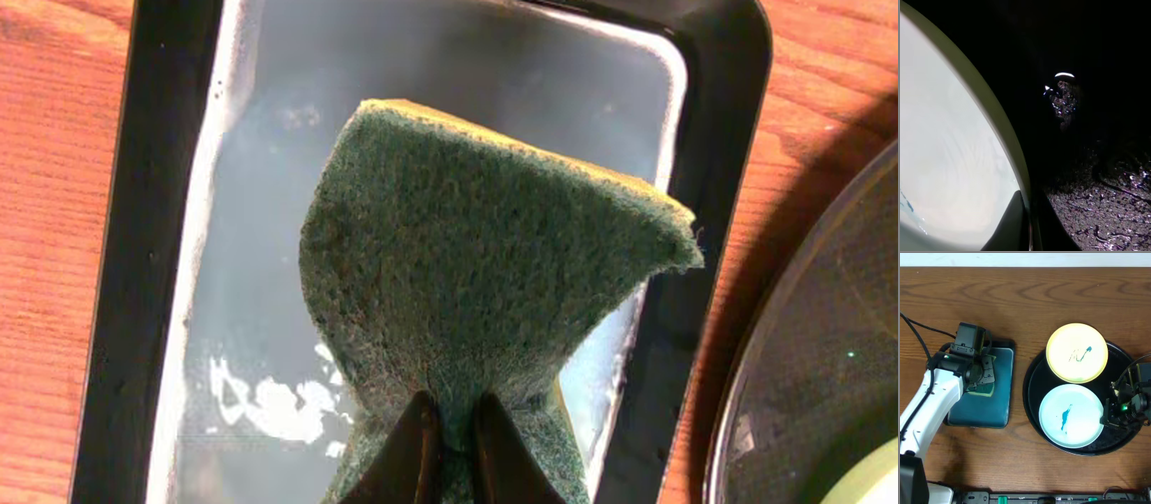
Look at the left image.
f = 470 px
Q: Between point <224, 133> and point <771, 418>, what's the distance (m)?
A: approximately 0.25 m
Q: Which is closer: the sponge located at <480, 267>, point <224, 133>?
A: the sponge located at <480, 267>
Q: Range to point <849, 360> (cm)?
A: approximately 20 cm
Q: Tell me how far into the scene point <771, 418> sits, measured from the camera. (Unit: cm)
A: approximately 20 cm
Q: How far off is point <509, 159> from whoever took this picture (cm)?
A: approximately 8 cm
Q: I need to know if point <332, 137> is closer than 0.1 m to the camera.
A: nope
